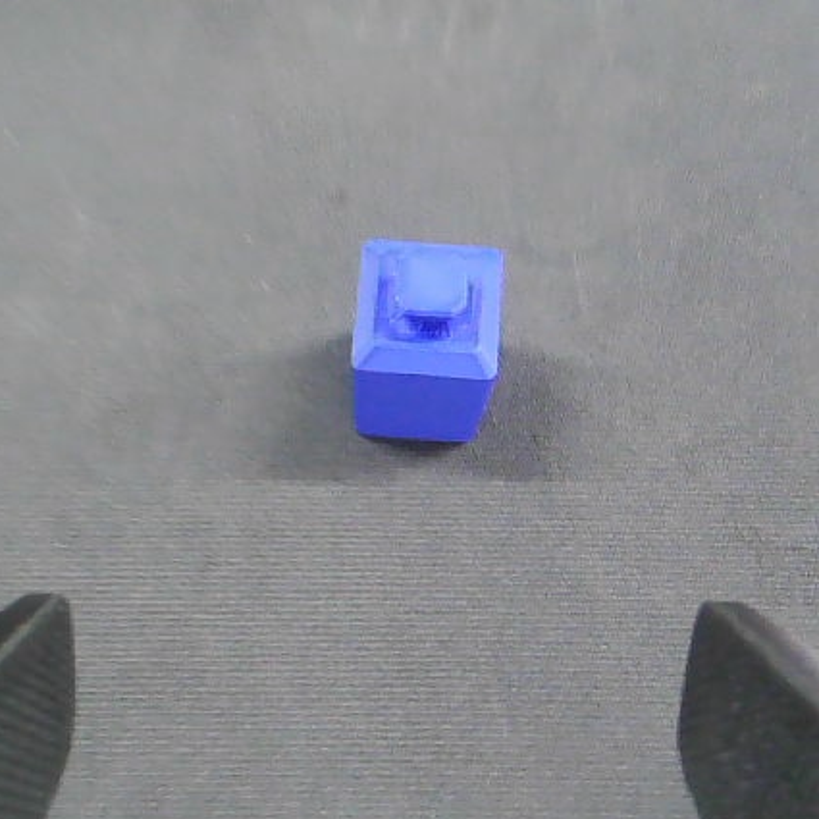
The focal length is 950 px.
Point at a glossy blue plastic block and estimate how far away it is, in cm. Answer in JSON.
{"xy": [424, 349], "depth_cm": 29.3}
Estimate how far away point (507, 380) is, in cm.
37.0
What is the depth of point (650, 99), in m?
0.411
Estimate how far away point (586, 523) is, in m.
0.353
